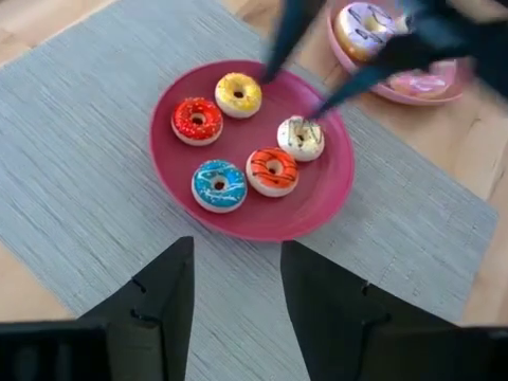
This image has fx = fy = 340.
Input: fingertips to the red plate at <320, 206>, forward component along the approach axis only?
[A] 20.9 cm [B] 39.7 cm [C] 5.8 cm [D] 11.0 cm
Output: A
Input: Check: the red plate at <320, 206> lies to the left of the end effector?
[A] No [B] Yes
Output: A
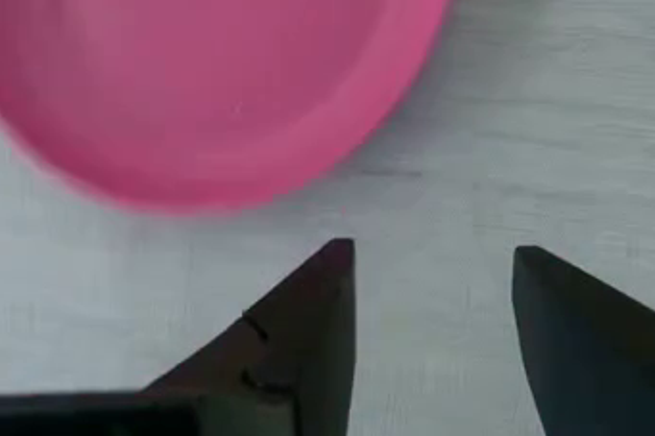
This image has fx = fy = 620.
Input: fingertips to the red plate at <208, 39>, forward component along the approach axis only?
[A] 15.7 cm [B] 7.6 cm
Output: A
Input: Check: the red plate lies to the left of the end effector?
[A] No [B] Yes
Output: B
